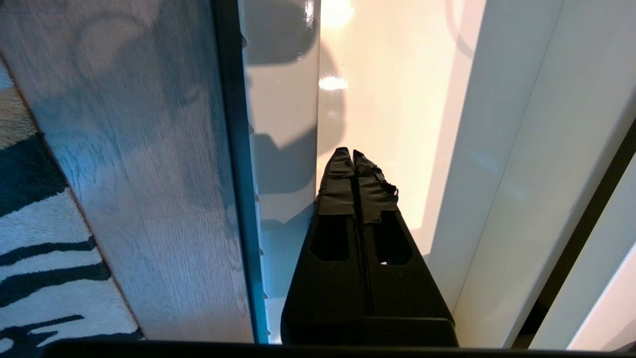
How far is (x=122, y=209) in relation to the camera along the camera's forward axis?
1.731 ft

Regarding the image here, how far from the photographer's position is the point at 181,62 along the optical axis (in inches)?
17.26

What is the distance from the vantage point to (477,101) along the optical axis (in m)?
0.244

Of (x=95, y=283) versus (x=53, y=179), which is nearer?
(x=53, y=179)

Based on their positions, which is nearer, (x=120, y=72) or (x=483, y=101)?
(x=483, y=101)

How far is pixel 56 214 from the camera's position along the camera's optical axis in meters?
0.503

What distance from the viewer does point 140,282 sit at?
61.1 centimetres

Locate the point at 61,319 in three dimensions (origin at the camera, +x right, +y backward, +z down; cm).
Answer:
(-49.6, -60.4, 26.4)

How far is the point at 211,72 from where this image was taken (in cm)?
45.5

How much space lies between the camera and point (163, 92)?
45.3cm

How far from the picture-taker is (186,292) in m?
0.652

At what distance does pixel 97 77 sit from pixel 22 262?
0.356 metres

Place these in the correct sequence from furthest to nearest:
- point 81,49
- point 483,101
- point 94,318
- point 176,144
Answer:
point 94,318 → point 176,144 → point 81,49 → point 483,101

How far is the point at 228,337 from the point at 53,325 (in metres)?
0.344

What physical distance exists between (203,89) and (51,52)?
185 mm

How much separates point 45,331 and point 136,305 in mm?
167

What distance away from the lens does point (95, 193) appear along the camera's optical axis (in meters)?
0.503

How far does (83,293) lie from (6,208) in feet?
0.660

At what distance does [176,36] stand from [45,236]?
1.295 feet

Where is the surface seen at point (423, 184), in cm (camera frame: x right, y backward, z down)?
(8.7, -27.1, 0.3)

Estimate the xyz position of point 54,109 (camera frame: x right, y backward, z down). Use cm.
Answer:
(-36.6, -43.2, -9.9)

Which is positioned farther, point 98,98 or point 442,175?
point 98,98

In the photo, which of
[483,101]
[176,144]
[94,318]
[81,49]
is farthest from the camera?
[94,318]
